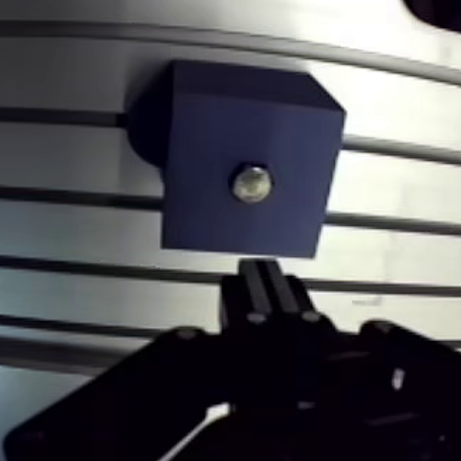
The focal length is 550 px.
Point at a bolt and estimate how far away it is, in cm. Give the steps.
Position in the image: (252, 183)
Opposite edges: (238, 199), (266, 171)
Apparent span = √((266 − 238)² + (199 − 171)²) = 40 px
True span ≈ 1.7 cm
Distance = focal length × true span / apparent span = 550 × 1.7 / 40 = 23.4 cm
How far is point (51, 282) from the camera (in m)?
0.350
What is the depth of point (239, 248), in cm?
25.0
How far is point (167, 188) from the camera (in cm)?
23.8
